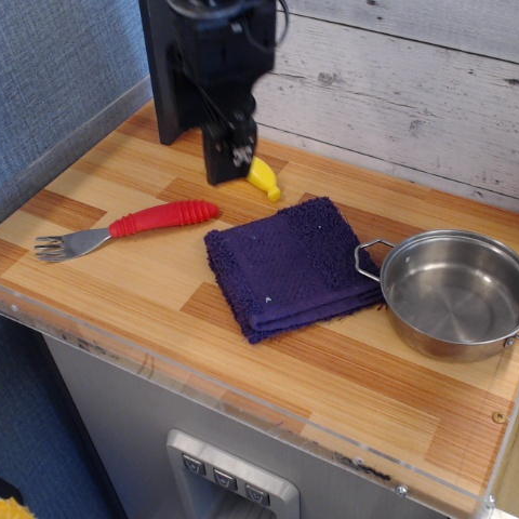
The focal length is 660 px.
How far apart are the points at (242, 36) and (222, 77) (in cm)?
2.7
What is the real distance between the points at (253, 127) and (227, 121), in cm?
1.6
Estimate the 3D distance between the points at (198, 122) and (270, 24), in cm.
10.5
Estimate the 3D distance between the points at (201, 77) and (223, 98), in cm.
1.9
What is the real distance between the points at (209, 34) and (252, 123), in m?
0.054
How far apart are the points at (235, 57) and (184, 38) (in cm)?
3.2
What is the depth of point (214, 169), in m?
0.395
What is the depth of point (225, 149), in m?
0.381
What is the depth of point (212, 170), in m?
0.400
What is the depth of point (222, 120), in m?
0.374
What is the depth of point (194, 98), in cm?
42.7
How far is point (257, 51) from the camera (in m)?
0.372
